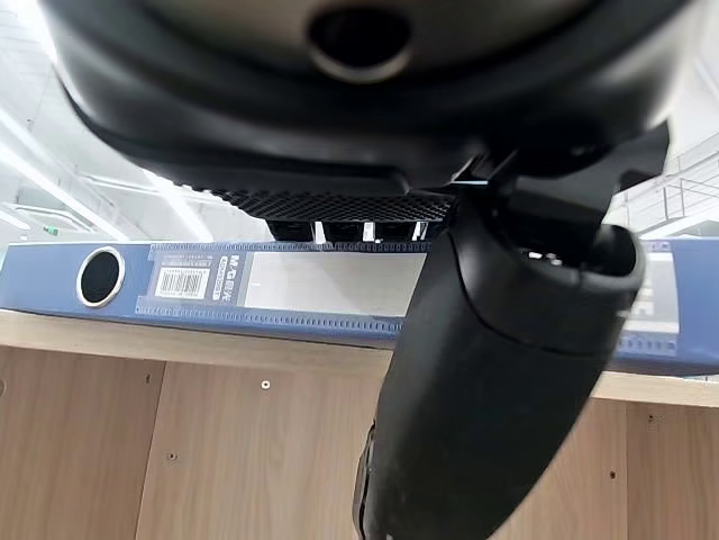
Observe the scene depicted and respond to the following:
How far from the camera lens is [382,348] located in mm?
118

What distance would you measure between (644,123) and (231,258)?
0.445ft

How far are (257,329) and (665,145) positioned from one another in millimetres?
128

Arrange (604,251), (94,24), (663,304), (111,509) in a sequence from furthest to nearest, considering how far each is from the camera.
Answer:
(111,509), (663,304), (604,251), (94,24)

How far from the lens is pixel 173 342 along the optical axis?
16.7 cm

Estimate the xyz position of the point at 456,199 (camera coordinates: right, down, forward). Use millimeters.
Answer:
(16, -17, 69)

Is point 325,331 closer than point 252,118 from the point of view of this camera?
No

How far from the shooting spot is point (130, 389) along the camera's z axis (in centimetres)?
35.8

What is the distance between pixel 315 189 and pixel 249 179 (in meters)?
0.01

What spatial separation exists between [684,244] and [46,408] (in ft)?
1.24

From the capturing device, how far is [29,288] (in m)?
0.18

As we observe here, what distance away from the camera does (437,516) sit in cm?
7.8

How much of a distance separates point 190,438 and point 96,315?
314mm

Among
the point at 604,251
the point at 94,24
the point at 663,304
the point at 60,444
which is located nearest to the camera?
the point at 94,24

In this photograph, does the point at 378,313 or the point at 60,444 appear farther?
the point at 60,444

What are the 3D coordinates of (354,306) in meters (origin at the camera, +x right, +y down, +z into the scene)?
(-0.007, 0.008, 0.118)

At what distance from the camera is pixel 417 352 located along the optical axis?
0.07m

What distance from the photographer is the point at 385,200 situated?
84 millimetres

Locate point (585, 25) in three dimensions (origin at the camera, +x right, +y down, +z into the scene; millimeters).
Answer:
(25, -31, 41)

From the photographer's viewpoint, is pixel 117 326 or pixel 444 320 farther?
pixel 117 326

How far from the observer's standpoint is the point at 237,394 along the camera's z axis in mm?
422

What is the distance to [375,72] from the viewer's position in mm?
48

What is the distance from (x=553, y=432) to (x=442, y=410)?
0.069ft
